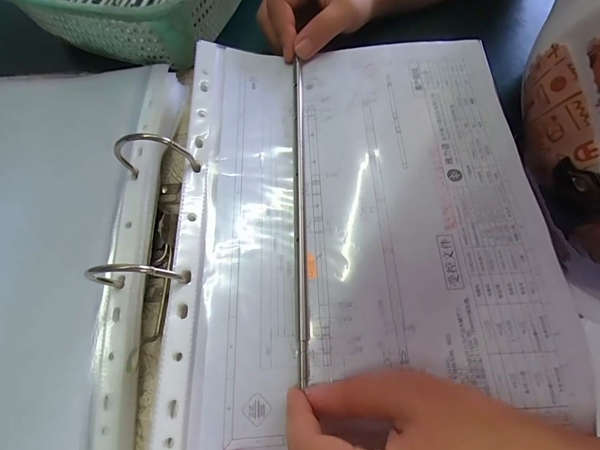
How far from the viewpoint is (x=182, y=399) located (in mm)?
157

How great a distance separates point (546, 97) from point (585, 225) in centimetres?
9.5

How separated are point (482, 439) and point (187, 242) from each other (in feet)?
0.563

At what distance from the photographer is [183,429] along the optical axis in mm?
153

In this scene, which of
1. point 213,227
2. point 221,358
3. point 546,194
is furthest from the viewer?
point 546,194

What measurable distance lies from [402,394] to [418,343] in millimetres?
47

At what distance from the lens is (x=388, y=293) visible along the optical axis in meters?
0.182

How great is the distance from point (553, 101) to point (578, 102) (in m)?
0.015

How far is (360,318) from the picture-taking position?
0.585 feet

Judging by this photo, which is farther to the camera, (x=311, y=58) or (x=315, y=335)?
(x=311, y=58)

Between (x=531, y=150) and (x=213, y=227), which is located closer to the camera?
(x=213, y=227)

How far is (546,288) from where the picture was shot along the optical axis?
176 millimetres

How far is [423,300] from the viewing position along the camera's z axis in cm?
18.0

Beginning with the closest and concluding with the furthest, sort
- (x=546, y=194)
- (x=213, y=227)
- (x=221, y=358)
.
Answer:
(x=221, y=358), (x=213, y=227), (x=546, y=194)

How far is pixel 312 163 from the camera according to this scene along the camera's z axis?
8.58 inches

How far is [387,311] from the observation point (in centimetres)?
17.8

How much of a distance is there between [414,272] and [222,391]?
132 millimetres

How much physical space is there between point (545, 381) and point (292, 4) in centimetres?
30.1

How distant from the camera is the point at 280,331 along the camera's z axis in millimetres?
179

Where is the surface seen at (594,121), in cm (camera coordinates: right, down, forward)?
(19.1, -6.7, 19.3)

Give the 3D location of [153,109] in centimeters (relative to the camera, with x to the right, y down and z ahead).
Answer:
(-12.0, -9.4, 24.3)

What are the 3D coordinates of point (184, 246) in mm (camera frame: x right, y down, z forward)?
(-72, 13, 185)

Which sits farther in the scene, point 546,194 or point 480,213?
point 546,194
